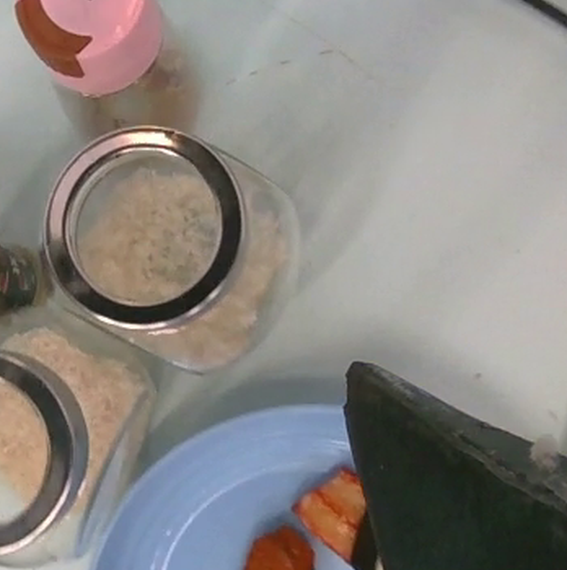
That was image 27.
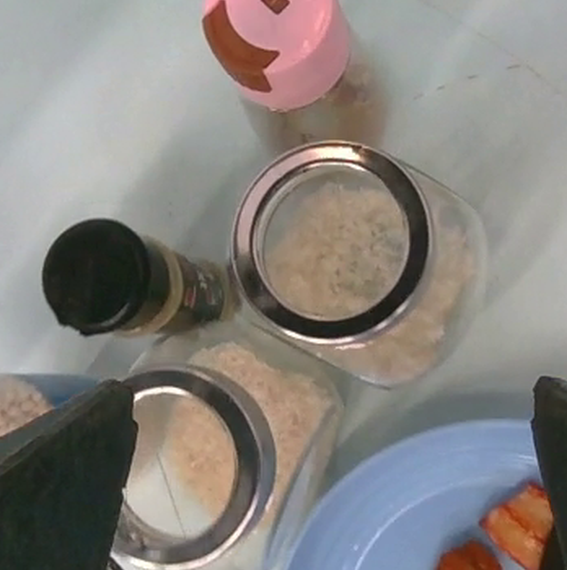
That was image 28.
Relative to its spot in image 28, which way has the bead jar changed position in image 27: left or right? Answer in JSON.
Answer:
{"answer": "left"}
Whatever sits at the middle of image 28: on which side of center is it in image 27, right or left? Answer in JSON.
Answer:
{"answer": "left"}
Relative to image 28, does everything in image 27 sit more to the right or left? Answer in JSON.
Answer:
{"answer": "left"}
